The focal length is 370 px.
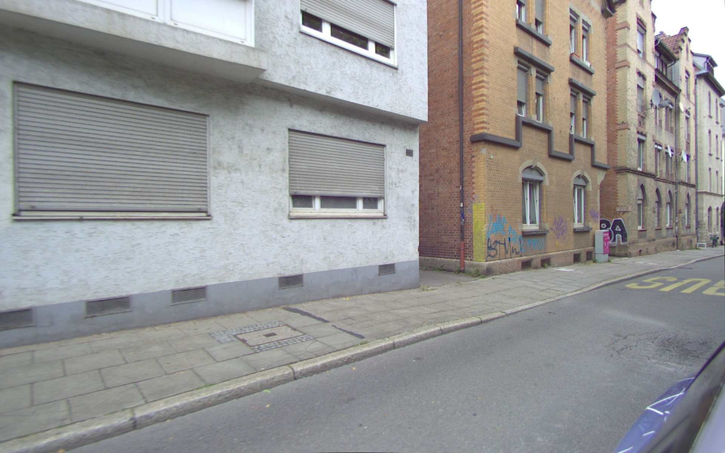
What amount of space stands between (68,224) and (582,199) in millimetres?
17848

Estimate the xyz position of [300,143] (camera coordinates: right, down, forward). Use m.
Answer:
(-1.05, -1.39, 6.84)

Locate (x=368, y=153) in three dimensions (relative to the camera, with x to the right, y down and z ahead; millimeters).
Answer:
(226, -1403, 7956)

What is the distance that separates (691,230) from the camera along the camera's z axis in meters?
28.2

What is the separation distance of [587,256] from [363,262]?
39.9 ft

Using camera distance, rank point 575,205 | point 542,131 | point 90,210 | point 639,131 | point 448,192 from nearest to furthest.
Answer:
point 90,210 < point 448,192 < point 542,131 < point 575,205 < point 639,131

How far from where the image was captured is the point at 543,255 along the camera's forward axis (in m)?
13.1

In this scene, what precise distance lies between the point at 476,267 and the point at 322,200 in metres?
5.94

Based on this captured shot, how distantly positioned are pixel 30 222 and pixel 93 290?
1.05m

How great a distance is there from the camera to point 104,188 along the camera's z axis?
4909 mm

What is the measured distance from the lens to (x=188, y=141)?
18.5 feet

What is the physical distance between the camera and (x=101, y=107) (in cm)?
492

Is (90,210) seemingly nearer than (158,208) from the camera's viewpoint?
Yes

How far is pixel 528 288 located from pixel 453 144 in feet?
16.1

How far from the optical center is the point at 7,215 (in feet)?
14.1

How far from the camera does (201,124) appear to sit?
5743 millimetres

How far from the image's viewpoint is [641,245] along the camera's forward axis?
801 inches

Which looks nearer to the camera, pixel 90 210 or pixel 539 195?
pixel 90 210

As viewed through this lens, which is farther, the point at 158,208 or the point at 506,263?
the point at 506,263

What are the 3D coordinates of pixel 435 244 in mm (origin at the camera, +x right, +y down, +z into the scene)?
(2561, 709, 12406)

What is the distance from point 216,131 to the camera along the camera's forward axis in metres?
5.86

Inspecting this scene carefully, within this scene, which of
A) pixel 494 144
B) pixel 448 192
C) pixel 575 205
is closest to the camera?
pixel 494 144

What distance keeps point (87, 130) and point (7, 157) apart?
2.80 feet
